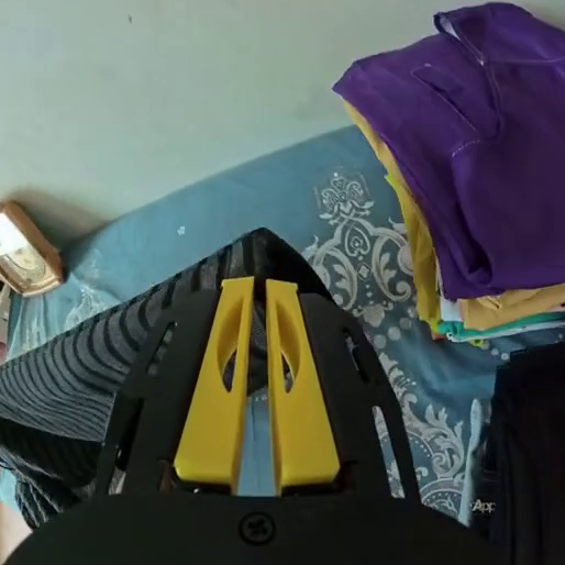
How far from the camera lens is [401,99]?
8.97 inches

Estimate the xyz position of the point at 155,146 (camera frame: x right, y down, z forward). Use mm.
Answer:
(-238, -261, 526)

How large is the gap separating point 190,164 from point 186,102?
142 mm

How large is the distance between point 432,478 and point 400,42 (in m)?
0.573

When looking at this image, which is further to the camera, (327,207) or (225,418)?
(327,207)

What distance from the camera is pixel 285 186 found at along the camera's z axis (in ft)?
1.660

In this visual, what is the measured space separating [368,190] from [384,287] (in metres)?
0.154

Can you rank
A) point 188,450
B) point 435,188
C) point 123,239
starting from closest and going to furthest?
point 188,450
point 435,188
point 123,239

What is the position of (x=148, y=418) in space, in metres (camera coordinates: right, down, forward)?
(-0.031, 0.032, 0.064)

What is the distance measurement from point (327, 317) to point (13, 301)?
3.802 feet

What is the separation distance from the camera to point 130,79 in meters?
0.397

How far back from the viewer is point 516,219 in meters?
0.153

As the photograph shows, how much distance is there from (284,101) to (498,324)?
0.459 meters

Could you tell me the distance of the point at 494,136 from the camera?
17.5cm

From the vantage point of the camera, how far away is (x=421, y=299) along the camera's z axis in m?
0.249

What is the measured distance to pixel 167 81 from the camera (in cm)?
41.3

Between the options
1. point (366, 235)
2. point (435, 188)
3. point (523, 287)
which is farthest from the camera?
point (366, 235)

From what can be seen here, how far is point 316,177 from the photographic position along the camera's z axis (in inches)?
19.18

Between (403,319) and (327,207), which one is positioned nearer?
(403,319)

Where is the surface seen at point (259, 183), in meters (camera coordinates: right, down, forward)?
(-0.039, -0.177, 0.533)

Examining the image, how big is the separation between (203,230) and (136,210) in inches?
9.81

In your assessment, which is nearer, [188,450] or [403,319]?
[188,450]

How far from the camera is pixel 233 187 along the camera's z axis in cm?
55.6
